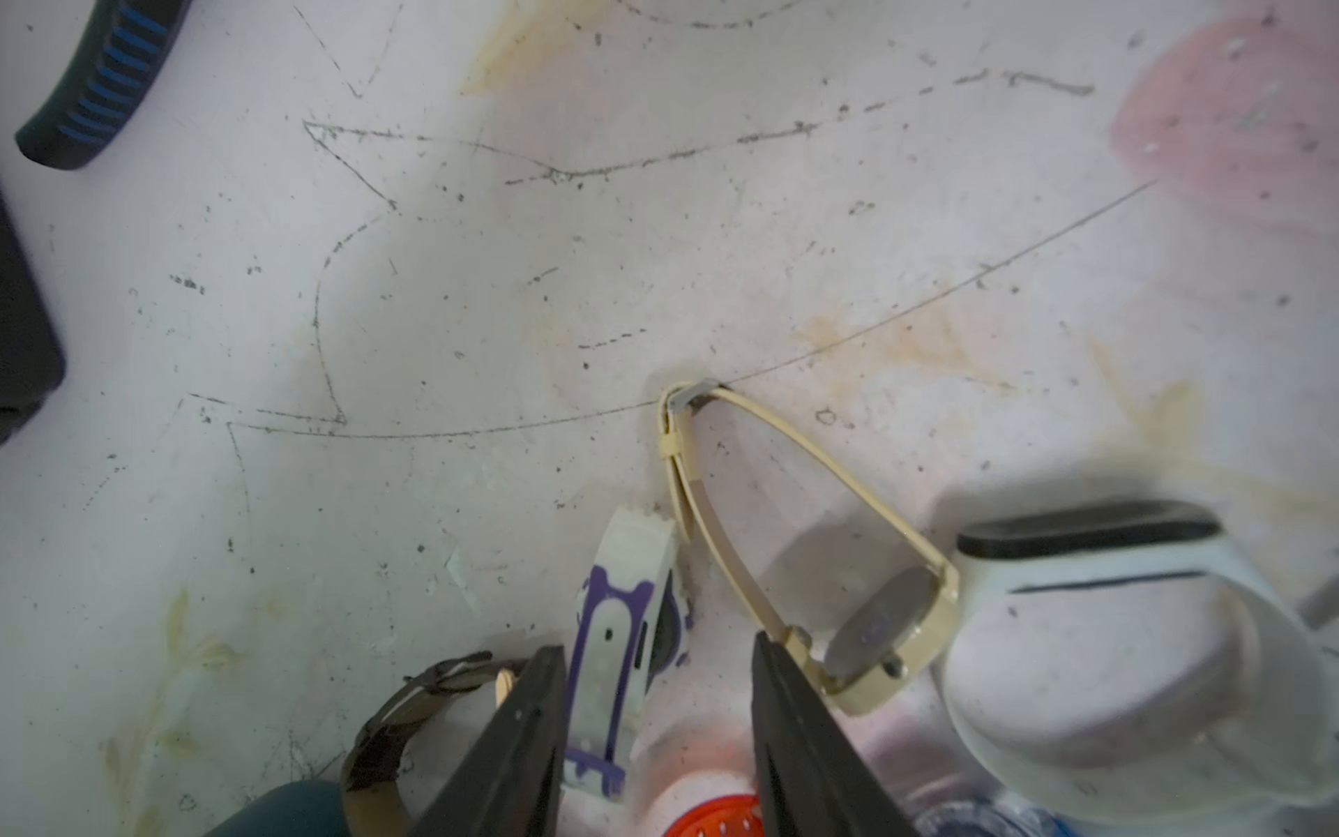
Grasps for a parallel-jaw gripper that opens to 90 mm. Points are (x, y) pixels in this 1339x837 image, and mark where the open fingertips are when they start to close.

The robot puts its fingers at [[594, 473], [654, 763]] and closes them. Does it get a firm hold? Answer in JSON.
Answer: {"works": true}

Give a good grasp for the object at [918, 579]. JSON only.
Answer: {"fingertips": [[616, 460], [967, 587]]}

